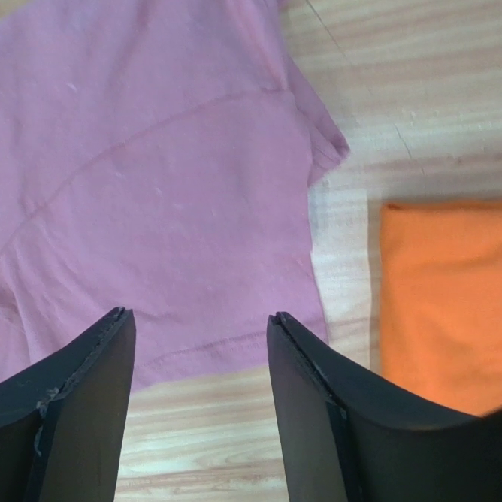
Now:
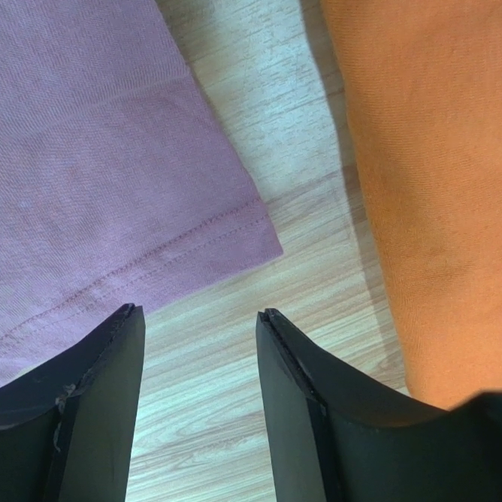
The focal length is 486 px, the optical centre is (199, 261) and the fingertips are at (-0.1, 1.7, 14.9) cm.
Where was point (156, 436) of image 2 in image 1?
[177, 465]
